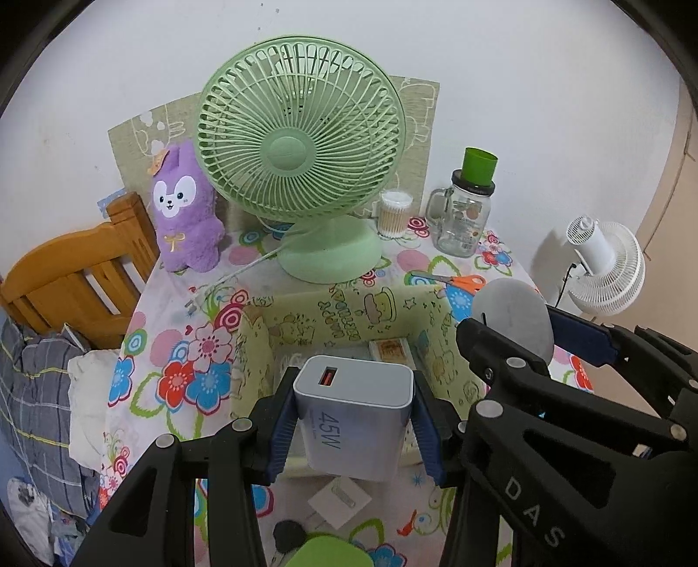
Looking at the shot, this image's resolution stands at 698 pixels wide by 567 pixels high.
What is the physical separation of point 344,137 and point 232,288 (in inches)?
11.47

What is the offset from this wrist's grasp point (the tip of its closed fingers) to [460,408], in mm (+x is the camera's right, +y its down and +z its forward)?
(97, 58, 84)

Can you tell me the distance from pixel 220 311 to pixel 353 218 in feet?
0.933

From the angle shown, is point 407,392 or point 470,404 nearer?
point 407,392

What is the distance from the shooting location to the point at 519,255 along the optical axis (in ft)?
2.301

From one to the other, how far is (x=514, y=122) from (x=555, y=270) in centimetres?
63.3

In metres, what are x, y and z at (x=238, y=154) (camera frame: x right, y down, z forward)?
(-0.110, -0.146, 0.213)

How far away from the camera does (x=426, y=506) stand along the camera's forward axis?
0.207m

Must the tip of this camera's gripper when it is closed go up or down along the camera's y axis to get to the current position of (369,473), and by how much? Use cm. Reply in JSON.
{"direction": "down", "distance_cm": 4.3}

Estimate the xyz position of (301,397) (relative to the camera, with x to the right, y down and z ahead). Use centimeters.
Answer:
(-2.0, 3.6, 9.8)

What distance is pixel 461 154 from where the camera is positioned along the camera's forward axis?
448 millimetres

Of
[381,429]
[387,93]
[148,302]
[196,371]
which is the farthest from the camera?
[148,302]

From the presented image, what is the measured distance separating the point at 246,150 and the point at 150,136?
311 mm

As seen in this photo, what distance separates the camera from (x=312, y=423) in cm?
10.1

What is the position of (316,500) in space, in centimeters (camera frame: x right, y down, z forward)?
(-3.3, 17.8, 19.6)

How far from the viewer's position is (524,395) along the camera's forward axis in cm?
6.5

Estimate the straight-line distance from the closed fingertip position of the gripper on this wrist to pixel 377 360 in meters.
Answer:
0.158

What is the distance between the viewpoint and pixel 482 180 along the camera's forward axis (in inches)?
13.50

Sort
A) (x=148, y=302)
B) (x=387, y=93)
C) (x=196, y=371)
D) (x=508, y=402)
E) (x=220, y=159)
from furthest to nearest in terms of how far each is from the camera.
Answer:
(x=148, y=302), (x=196, y=371), (x=220, y=159), (x=387, y=93), (x=508, y=402)

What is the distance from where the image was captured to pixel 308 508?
20.6 cm

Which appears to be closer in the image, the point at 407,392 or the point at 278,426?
the point at 278,426

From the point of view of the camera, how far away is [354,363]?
11.5 centimetres

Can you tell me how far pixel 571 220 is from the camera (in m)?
0.607

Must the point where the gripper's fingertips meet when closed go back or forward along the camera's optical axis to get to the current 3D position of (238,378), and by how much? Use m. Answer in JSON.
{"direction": "forward", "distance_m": 0.066}

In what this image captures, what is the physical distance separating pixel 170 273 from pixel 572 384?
705 mm

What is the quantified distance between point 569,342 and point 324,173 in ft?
0.780

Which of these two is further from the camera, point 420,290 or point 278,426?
point 420,290
